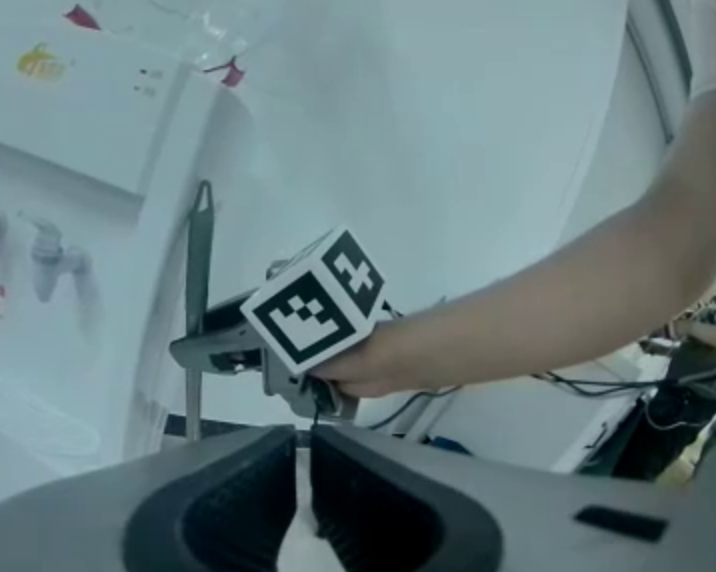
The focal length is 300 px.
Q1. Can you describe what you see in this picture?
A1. A person's bare arm reaches in from the right to hold a grey device with a black-and-white marker cube on it, which is gripping a long grey utensil-like object near white surfaces.

Q2. Could you tell me how far apart pixel x=531, y=225 and the point at pixel x=197, y=301 really are?
A2. 108.4 centimetres

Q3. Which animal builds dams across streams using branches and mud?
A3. The beaver.

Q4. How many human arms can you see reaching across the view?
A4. Just one.

